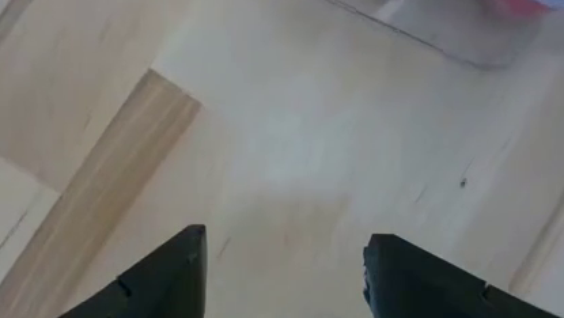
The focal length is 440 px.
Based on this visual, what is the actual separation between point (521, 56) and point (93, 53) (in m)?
0.164

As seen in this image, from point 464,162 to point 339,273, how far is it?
0.216 feet

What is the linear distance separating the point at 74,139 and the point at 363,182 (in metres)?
0.105

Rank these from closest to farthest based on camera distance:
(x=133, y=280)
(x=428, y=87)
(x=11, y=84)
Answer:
1. (x=133, y=280)
2. (x=11, y=84)
3. (x=428, y=87)

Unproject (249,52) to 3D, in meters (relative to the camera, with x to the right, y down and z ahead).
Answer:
(-0.012, -0.038, 0.159)

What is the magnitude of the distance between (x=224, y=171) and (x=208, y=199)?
1.1 centimetres

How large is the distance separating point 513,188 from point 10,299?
0.192m

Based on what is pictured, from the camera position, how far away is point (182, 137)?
15.3 cm

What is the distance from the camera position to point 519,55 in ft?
0.600

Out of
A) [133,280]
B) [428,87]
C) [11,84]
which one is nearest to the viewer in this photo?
[133,280]

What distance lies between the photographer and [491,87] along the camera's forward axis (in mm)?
180

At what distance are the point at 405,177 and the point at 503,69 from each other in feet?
0.195

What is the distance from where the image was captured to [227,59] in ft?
0.514

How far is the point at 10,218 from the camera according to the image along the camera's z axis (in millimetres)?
140

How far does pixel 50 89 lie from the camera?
0.144 metres

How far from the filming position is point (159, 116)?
0.152m

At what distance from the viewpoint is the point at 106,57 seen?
0.148 metres

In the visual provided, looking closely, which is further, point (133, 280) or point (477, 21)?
point (477, 21)

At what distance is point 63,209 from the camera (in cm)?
14.4

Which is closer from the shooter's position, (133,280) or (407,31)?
(133,280)

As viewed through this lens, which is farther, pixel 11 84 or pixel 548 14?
pixel 548 14

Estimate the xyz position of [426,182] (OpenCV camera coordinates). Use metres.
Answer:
(0.055, 0.009, 0.173)

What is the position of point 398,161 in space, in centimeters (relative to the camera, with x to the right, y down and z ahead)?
(4.4, 0.1, 17.1)
